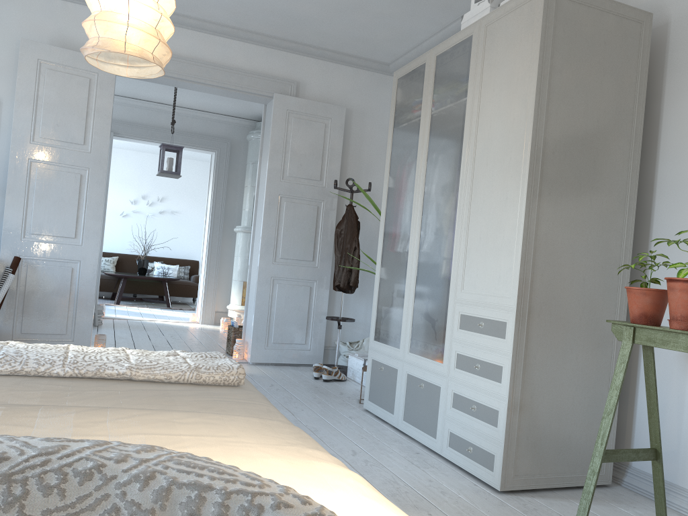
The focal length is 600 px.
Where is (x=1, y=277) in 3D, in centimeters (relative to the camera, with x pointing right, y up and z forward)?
(-249, -6, 432)

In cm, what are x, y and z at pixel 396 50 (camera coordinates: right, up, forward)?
(45, 189, 516)

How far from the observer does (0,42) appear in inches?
174

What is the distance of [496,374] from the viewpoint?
2.59 metres

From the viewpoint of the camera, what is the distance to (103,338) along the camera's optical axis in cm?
483

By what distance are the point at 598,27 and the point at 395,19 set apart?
7.28 feet

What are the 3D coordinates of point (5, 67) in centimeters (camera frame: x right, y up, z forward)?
(-253, 150, 445)

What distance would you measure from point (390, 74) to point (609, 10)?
312 cm

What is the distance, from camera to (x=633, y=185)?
2718 millimetres

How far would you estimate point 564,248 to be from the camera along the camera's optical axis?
2.59 meters

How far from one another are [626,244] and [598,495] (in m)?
1.12

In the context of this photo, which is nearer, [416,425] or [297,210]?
[416,425]

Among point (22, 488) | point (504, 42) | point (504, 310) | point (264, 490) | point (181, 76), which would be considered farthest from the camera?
point (181, 76)

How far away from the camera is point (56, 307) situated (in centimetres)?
451

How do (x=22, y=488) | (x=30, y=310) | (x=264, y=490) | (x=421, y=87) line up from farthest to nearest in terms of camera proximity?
(x=421, y=87)
(x=30, y=310)
(x=264, y=490)
(x=22, y=488)

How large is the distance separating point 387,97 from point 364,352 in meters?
2.38

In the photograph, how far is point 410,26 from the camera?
4639 millimetres

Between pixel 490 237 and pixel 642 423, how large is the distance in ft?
3.65

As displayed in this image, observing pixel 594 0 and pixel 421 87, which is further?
pixel 421 87

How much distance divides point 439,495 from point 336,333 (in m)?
3.12

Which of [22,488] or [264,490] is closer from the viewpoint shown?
[22,488]

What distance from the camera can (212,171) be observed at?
8.06 meters

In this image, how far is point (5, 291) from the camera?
162 inches
